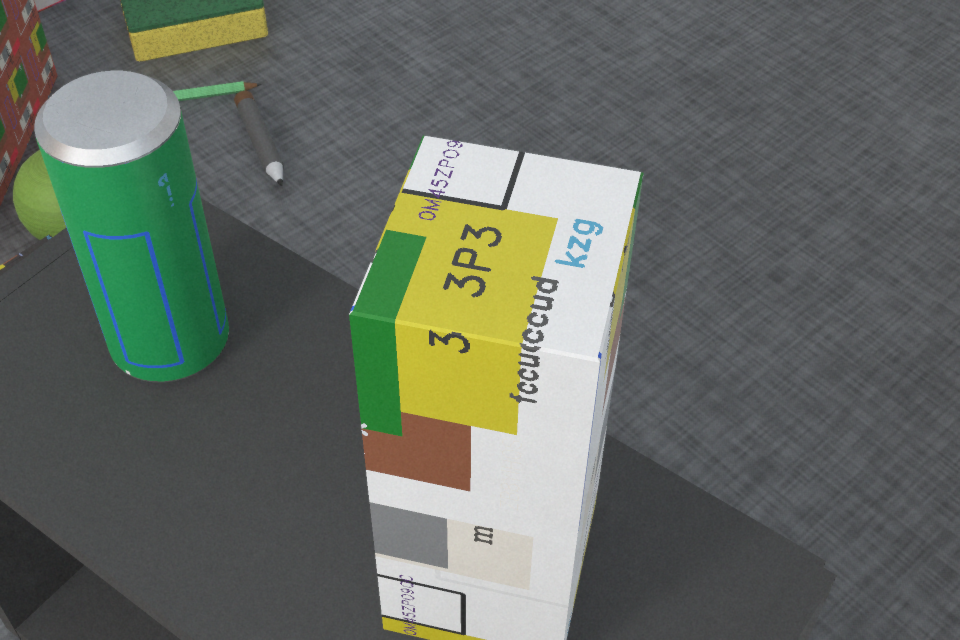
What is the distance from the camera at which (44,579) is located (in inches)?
27.83

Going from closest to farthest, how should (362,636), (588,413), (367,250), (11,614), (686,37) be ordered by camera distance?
(588,413)
(362,636)
(11,614)
(367,250)
(686,37)

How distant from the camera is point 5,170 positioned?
95.1 centimetres

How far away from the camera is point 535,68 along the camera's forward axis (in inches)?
41.73

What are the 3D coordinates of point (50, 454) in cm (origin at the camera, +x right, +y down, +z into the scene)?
(-17.9, 5.6, 52.1)

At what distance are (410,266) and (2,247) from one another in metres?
0.665

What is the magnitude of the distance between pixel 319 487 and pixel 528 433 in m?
0.180

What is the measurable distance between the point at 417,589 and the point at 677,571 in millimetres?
110

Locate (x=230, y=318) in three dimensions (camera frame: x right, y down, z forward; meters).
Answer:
(-0.114, -0.001, 0.570)

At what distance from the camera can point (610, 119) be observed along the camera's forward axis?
3.338ft

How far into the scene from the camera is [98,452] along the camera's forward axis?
522 millimetres

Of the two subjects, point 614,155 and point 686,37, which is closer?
point 614,155

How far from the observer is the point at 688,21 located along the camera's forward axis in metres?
1.105

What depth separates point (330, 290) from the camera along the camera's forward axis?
58.2 cm

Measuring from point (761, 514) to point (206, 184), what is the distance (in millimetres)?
485

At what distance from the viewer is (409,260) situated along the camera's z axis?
1.130 ft

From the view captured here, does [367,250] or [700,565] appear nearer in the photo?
[700,565]
